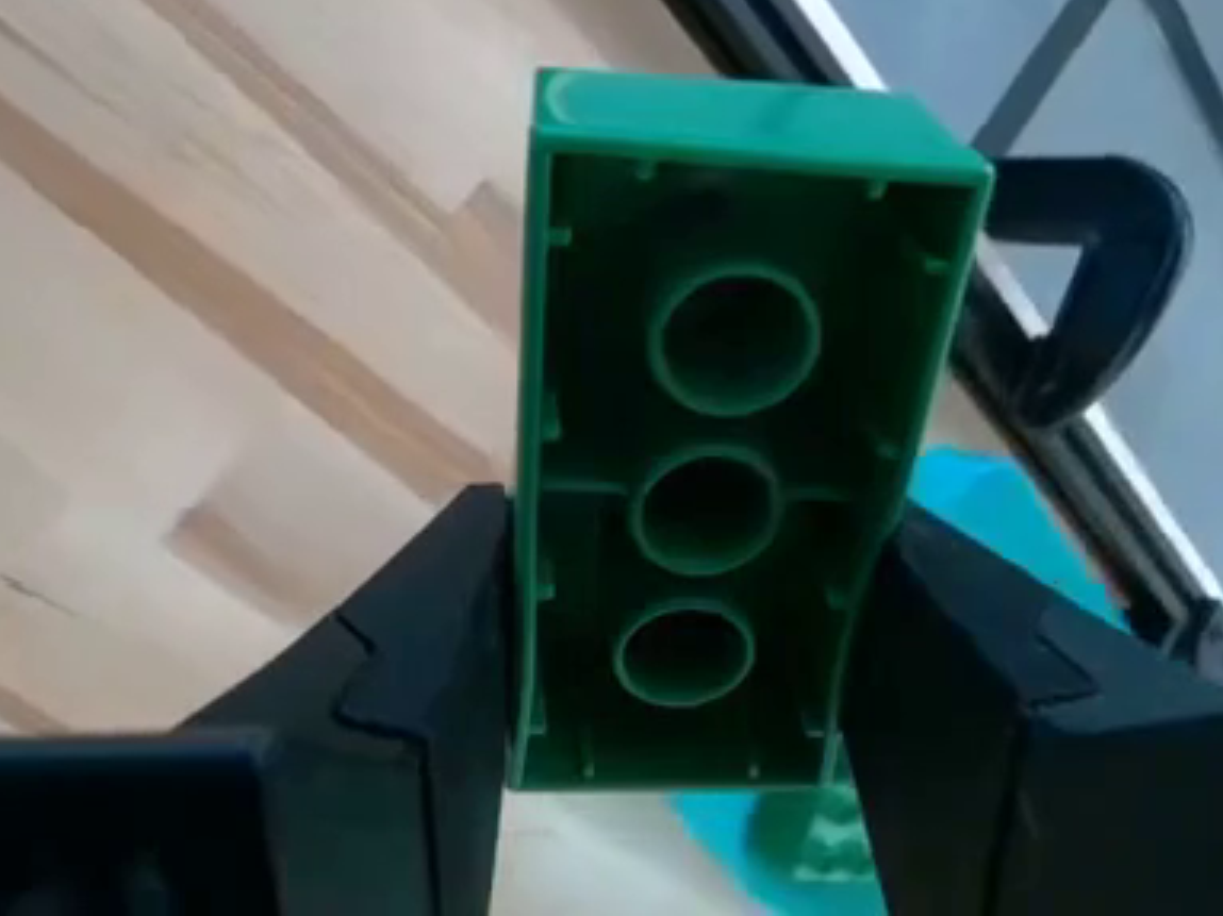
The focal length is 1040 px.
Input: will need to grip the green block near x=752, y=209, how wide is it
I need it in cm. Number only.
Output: 3.1
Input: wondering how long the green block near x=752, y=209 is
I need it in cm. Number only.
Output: 6.5
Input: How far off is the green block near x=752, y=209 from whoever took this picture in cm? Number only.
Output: 8.2
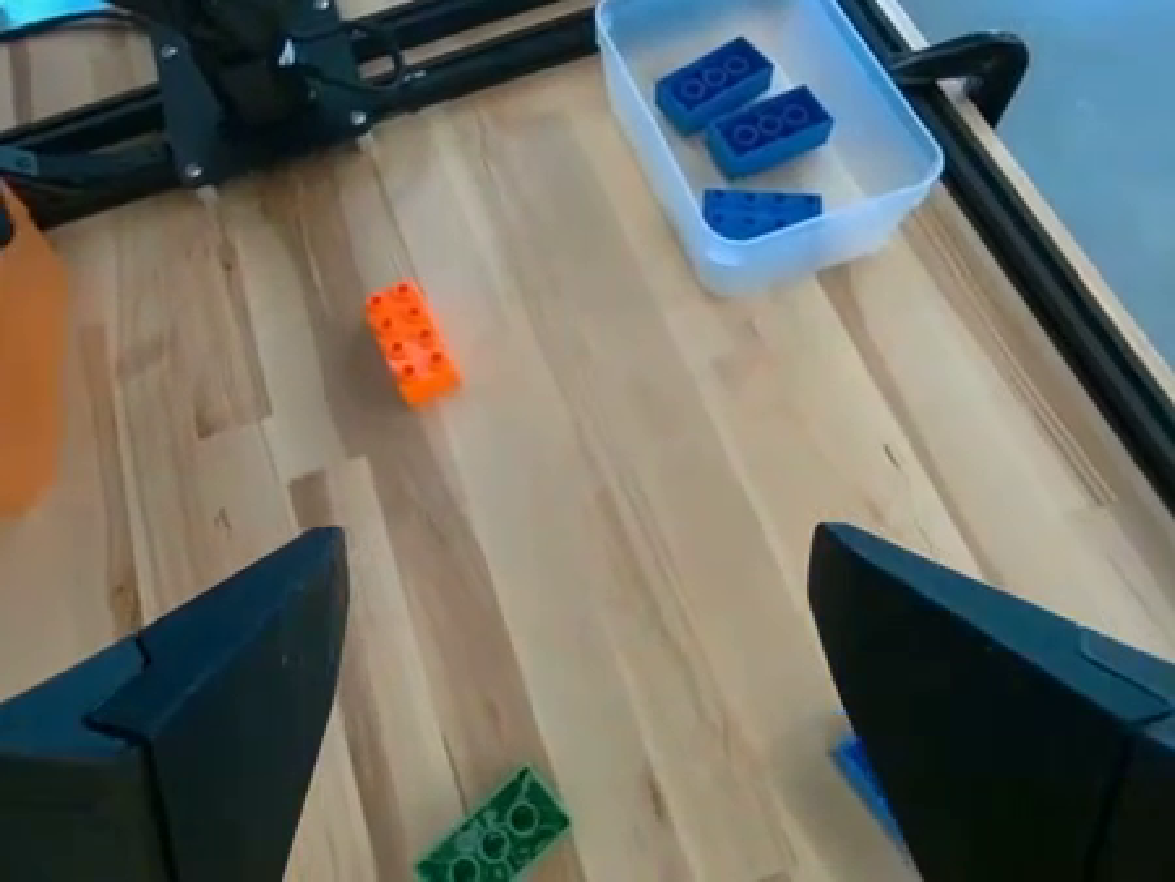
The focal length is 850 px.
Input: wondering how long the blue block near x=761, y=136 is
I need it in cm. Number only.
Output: 6.8
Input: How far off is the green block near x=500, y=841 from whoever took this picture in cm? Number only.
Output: 35.7
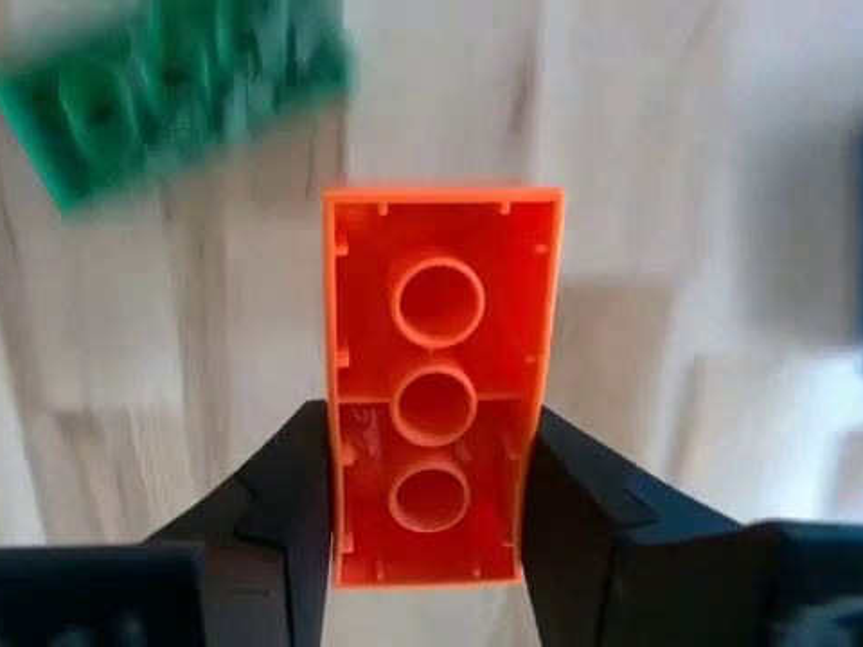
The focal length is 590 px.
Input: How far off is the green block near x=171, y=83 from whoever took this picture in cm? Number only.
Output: 11.3
